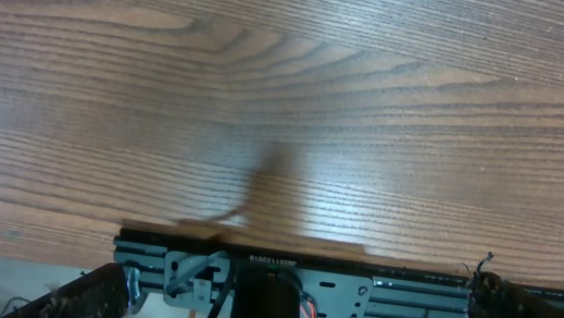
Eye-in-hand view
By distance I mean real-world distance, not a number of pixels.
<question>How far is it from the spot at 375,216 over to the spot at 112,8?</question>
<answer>28.6 cm</answer>
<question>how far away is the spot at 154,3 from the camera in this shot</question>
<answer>27.4 cm</answer>
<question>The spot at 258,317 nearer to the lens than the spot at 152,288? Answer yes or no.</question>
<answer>Yes</answer>
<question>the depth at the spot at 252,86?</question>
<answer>29.5 cm</answer>
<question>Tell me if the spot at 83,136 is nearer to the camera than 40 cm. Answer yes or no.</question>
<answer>Yes</answer>
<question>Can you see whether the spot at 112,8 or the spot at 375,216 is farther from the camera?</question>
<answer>The spot at 375,216</answer>
